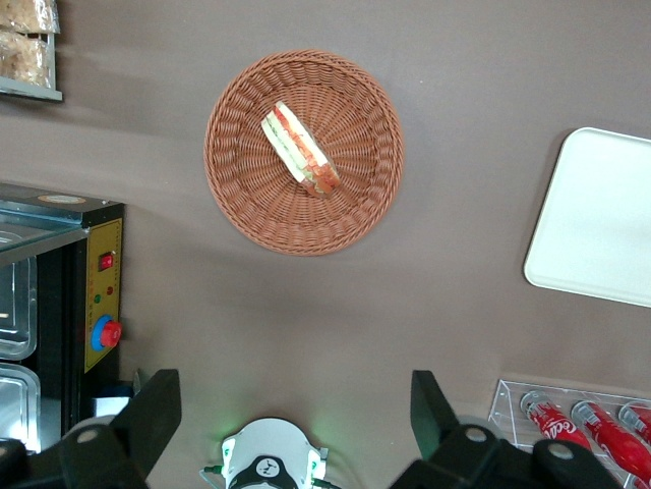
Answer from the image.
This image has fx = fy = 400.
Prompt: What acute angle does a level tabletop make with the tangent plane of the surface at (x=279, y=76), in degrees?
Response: 56°

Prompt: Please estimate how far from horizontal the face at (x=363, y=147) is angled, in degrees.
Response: 3°

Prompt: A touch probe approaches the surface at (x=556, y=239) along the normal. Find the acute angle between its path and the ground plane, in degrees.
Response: 90°

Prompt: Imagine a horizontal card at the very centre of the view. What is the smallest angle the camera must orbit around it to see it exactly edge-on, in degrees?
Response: 77°

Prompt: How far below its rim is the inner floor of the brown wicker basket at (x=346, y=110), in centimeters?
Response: 4.2 cm

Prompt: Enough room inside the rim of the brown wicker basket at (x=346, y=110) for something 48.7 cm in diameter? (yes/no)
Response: No

